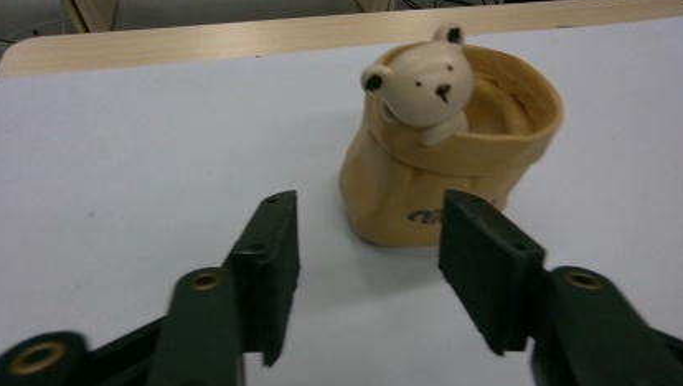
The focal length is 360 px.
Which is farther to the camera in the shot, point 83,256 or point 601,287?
point 83,256

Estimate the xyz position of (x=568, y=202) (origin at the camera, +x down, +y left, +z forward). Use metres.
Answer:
(0.005, -0.136, 0.213)

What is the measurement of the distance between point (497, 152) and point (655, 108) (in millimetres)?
255

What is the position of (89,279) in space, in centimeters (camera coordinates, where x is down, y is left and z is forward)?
(3.9, 11.3, 15.8)

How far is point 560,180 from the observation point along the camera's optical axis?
224mm

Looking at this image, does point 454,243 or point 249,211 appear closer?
point 454,243

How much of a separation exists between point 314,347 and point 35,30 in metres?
1.899

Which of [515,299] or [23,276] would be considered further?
[23,276]

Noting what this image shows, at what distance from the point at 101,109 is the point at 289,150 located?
126 millimetres

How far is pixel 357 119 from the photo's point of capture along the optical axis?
0.243 m

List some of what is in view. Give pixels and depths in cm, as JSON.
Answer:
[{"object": "cup", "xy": [449, 170], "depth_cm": 13.5}]

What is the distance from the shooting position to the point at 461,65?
10.8 centimetres

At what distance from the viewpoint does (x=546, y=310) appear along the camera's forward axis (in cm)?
6.6

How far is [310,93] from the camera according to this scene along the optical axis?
258 mm

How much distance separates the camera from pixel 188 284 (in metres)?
0.068

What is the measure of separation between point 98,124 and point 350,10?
1.865 m

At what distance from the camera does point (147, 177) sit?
197mm

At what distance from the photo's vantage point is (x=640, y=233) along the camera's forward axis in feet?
0.663
